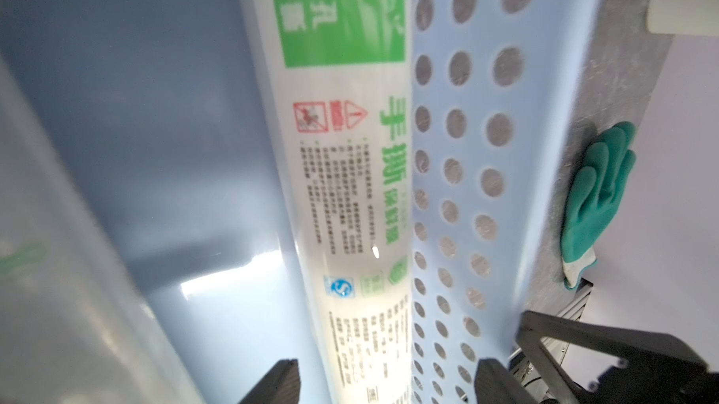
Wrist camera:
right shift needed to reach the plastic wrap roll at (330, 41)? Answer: no
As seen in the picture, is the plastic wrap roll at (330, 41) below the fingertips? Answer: No.
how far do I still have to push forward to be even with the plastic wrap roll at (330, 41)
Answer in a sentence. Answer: The approach-axis offset between the TCP and the plastic wrap roll at (330, 41) is 1.1 cm.
